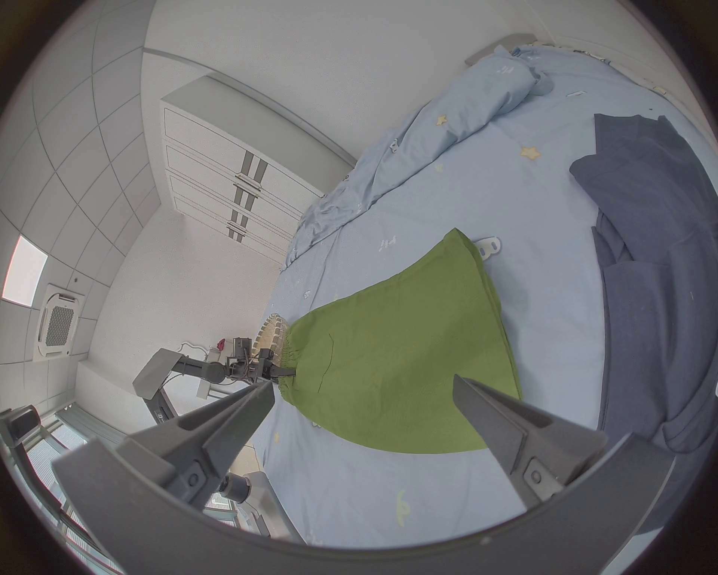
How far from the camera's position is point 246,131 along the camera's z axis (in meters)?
1.009

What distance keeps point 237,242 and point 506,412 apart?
2.962m

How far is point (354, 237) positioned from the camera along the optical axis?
0.604 m

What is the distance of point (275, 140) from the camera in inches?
45.20

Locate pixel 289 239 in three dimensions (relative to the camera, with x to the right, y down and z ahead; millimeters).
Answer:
(-746, -531, 1997)

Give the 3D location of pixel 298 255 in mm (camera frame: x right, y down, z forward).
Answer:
(-358, -198, 1127)

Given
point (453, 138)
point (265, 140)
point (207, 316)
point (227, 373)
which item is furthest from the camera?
point (207, 316)

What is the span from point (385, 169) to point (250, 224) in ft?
6.082

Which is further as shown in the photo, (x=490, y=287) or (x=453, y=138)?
(x=453, y=138)

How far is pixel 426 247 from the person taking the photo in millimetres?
333

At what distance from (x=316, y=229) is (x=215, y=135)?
1.113 metres

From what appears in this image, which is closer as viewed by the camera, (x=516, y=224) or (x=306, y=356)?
(x=516, y=224)

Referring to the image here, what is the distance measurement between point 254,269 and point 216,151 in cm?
212.5

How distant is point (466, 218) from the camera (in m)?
0.285

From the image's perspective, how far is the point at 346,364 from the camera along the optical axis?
0.317m

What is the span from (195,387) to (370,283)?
378.2 centimetres

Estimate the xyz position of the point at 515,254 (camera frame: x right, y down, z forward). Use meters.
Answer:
(0.194, -0.043, 0.199)

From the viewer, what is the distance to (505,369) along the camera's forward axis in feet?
0.501

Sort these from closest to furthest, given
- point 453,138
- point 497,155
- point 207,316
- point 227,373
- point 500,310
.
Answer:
point 500,310, point 497,155, point 453,138, point 227,373, point 207,316

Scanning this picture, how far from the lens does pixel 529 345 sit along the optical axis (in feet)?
0.497

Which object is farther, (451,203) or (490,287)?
(451,203)

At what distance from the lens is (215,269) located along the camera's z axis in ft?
8.805

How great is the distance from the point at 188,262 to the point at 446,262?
361.9cm
